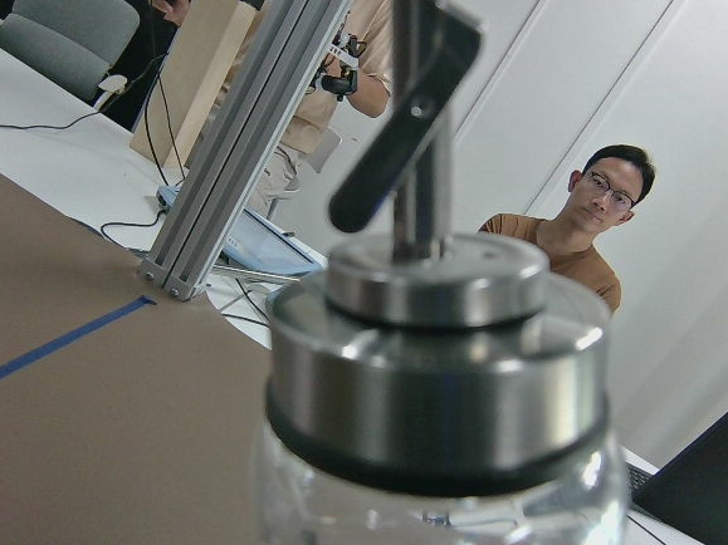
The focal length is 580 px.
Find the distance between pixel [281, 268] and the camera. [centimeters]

107.6 centimeters.

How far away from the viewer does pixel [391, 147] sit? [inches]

8.1 inches.

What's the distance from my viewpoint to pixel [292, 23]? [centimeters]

54.0 centimeters.

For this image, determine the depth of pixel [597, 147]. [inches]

92.6 inches.

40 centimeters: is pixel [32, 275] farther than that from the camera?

Yep.

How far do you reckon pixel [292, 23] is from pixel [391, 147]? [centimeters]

39.2 centimeters.

